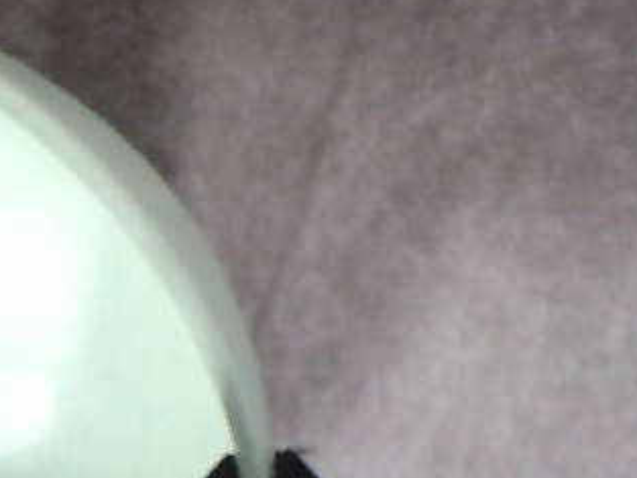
The distance between the camera and the spot at pixel (70,369) comes out to 0.16 m.
The distance between the camera and the spot at pixel (522,389) comes out to 0.17 m.
The distance between the camera and the spot at pixel (609,297) comes out to 0.16 m.
The distance between the camera and the spot at pixel (507,125) comes out to 0.16 m.
The distance between the camera and the spot at pixel (247,297) comes out to 0.17 m.
